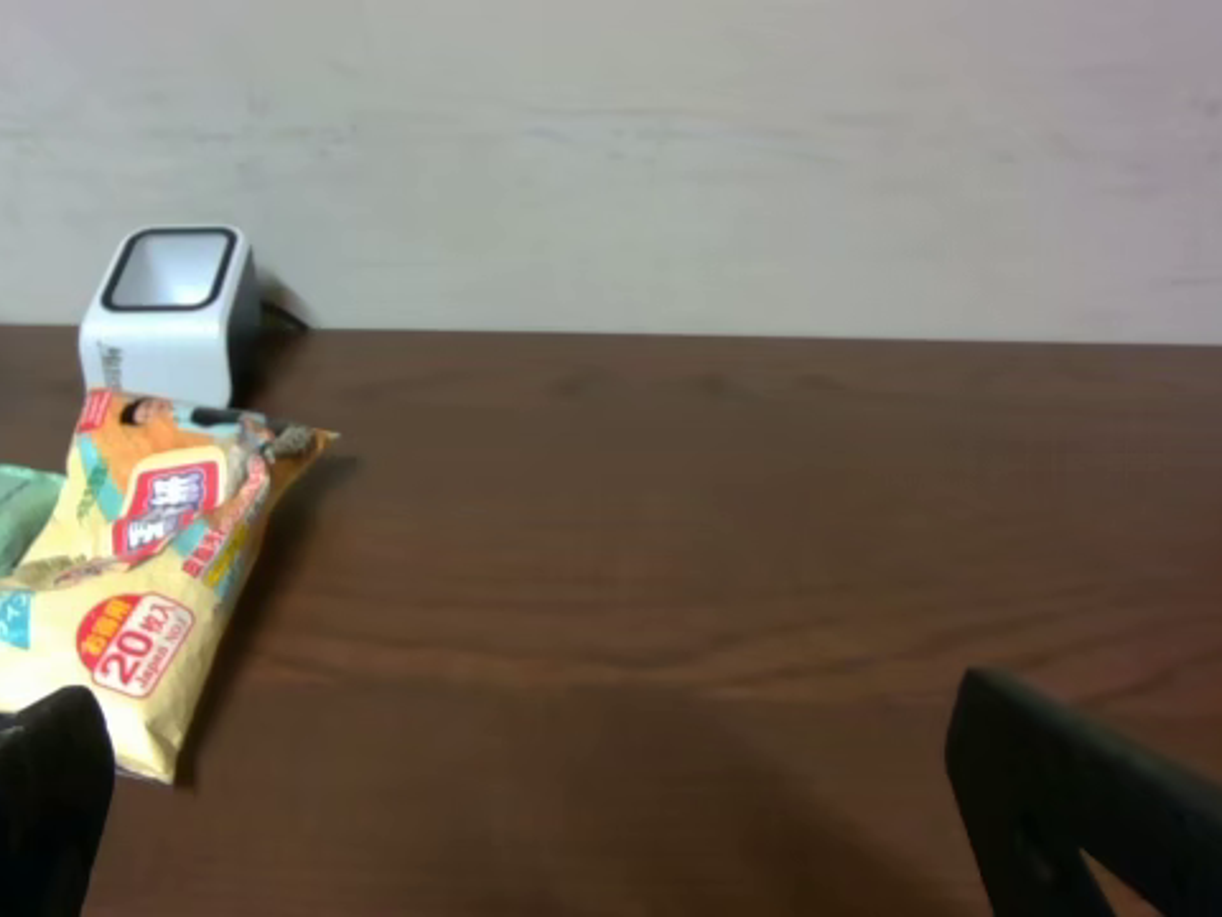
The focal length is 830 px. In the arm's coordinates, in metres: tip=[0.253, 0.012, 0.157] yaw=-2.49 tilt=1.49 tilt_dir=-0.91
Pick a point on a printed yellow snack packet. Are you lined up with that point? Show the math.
Printed yellow snack packet: at (103, 620)
Spot straight below the gripper: below the image
Offset right in the image ~ -0.147 m
Offset up in the image ~ 0.157 m
Image right, in the arm's axes = (cos(yaw), sin(yaw)) = (cos(-2.49), sin(-2.49)) = (-0.795, -0.606)
Image up, in the arm's axes = (-sin(yaw), cos(yaw)) = (0.606, -0.795)
Move = offset right * image right + offset up * image up = -0.147 * (-0.795, -0.606) + 0.157 * (0.606, -0.795) = (0.212, -0.036) m
New position = tip + move = (0.253, 0.012) + (0.212, -0.036) = (0.465, -0.024) m
Length of the move = sqrt(0.212**2 + (-0.036)**2) = 0.215 m
Lined up (within 0.02 m)? 0.215 >= 0.02, so no
